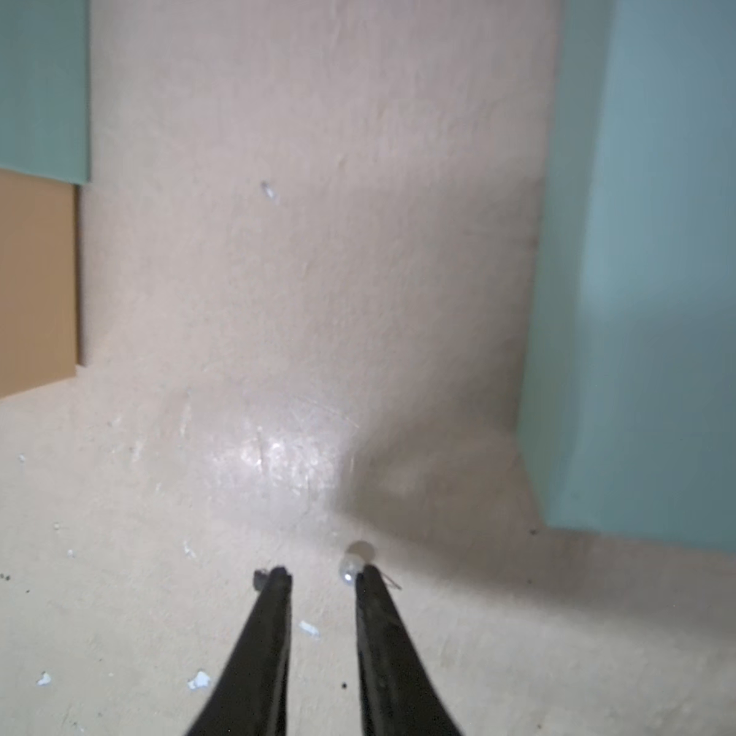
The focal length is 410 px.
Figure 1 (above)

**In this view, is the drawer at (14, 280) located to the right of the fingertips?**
No

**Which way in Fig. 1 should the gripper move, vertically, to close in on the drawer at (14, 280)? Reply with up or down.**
Up

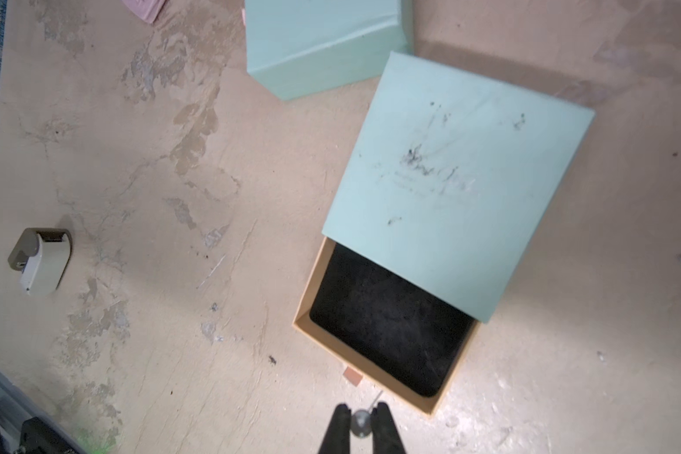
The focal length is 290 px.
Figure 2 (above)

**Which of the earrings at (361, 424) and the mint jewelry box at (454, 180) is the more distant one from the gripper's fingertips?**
The mint jewelry box

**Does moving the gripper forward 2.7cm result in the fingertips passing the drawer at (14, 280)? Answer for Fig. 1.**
No

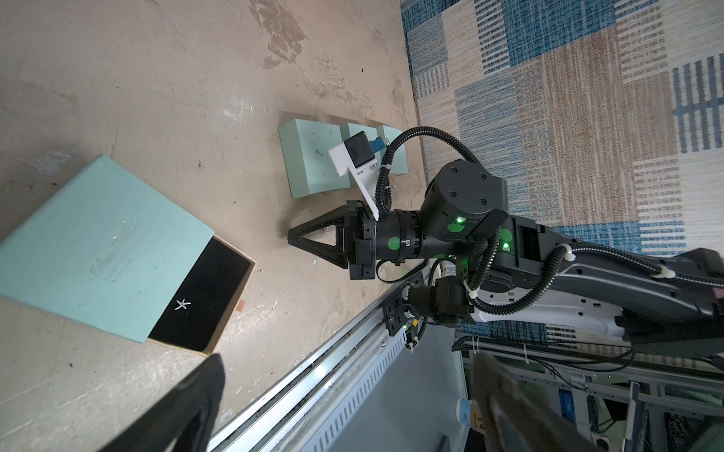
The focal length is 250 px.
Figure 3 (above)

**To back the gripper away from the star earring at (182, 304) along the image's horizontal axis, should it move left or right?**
Right

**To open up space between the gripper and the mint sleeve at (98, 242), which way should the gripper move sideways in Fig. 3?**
Right

